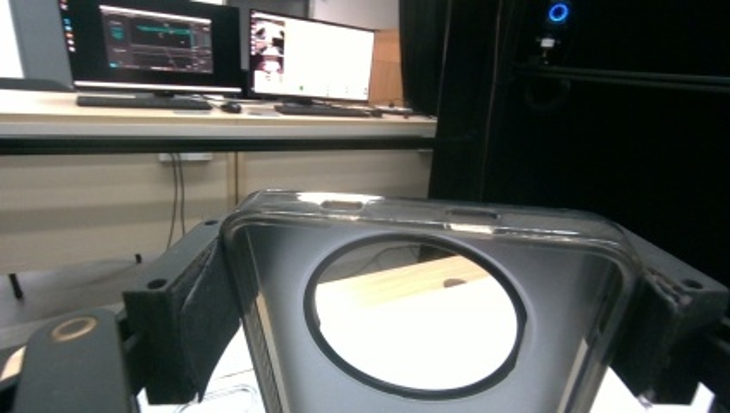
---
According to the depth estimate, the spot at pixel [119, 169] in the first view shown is 122.1 cm from the camera.
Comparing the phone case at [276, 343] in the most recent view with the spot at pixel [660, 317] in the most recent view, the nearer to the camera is the spot at pixel [660, 317] in the most recent view.
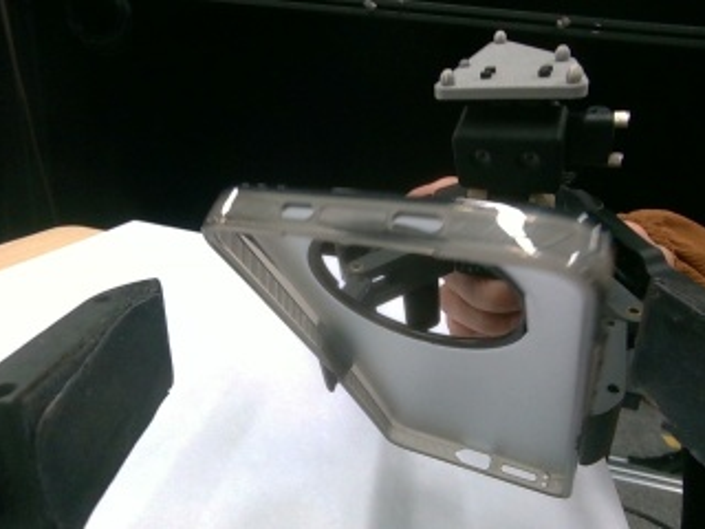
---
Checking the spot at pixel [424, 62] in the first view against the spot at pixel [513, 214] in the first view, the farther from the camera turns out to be the spot at pixel [424, 62] in the first view.
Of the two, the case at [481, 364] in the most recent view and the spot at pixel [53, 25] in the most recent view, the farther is the spot at pixel [53, 25] in the most recent view.
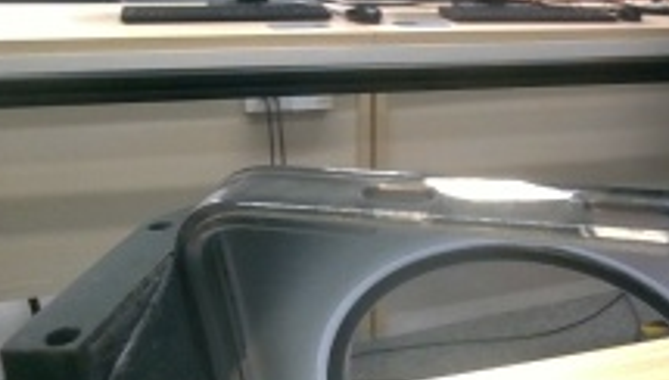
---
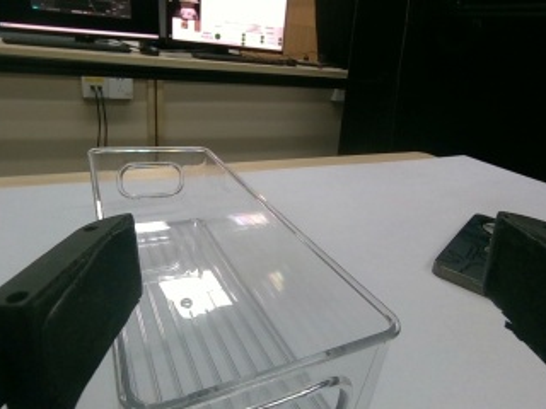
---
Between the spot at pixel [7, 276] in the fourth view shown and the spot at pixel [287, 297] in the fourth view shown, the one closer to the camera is the spot at pixel [287, 297] in the fourth view shown.
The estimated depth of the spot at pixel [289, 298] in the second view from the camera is 12.9 cm.
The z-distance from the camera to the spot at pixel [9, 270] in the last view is 26.9 cm.
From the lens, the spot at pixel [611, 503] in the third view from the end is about 24.4 cm away.
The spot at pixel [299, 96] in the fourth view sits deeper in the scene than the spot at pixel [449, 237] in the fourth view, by 145.5 cm.
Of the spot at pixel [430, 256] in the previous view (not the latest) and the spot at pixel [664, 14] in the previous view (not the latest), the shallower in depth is the spot at pixel [430, 256] in the previous view (not the latest).
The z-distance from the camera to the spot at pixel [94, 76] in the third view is 94.0 cm.
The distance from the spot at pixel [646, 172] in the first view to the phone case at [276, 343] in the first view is 144.9 cm.
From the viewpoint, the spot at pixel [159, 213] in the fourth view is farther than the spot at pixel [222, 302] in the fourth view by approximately 9.0 cm.
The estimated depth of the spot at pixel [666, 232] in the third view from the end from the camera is 27.6 cm.
